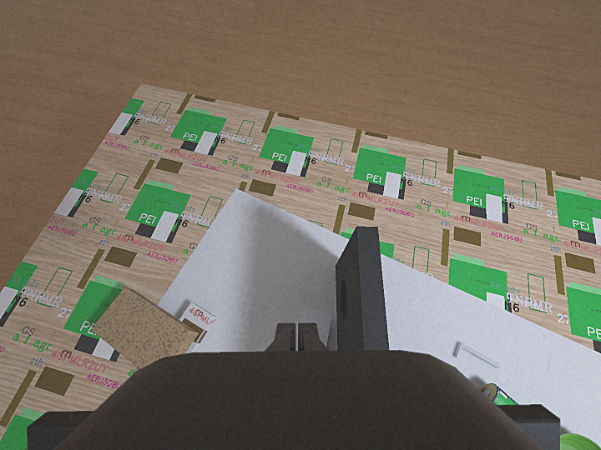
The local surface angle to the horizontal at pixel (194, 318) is 0 degrees.
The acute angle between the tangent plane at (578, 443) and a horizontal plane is 50 degrees.
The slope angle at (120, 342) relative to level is 9 degrees.
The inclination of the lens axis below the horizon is 67 degrees.
